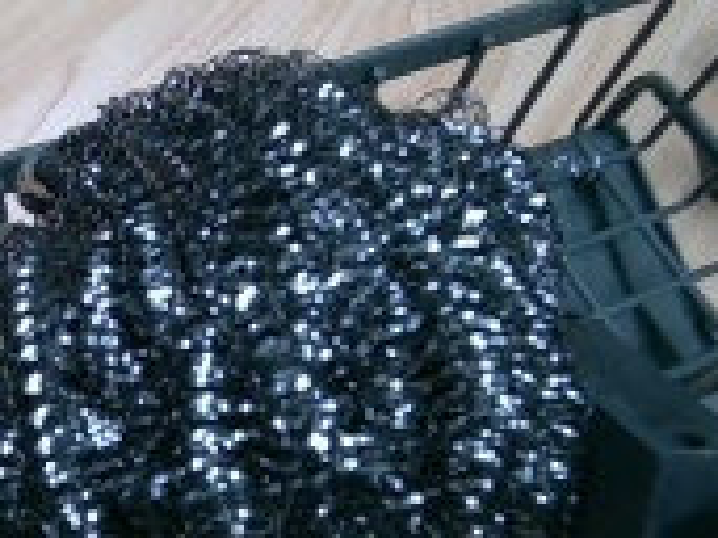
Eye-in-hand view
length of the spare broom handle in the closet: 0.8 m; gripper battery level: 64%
Work out how far the steel scourer near (262, 409) is from the camera's viewpoint. I need it in m. Number only.

0.067

From the camera, how far is pixel (426, 329)? I need it in m. Number only.

0.075

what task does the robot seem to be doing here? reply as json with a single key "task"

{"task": "picking up or placing a metal scourer at a wire basket"}

what depth is pixel (212, 426) at
I need it in m. Number only.

0.066

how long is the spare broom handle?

the spare broom handle is 0.8 m long.

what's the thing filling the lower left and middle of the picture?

it's a shiny, curly steel scourer.

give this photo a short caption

shiny metal scourer by a dark green rack

